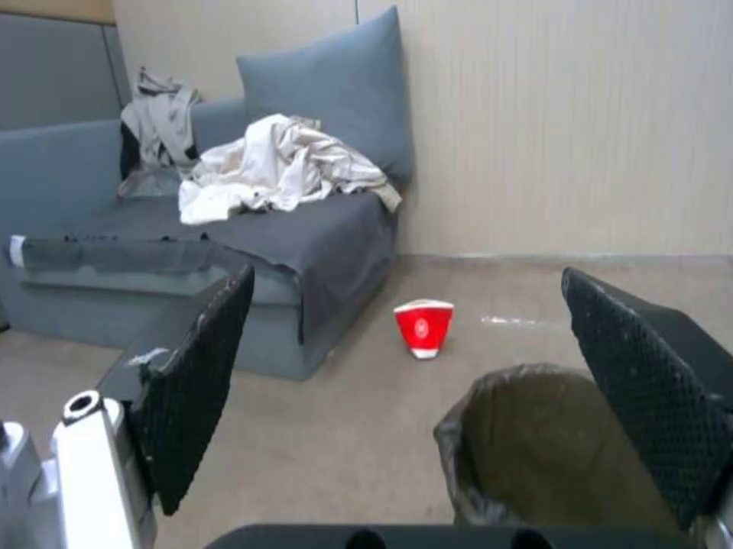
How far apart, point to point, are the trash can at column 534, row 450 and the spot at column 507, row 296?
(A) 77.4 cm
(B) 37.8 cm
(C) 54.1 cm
(A) 77.4 cm
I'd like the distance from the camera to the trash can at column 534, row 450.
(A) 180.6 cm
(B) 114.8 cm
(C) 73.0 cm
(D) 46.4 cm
(D) 46.4 cm
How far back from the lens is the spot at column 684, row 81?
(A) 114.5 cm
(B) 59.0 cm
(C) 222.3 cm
(A) 114.5 cm
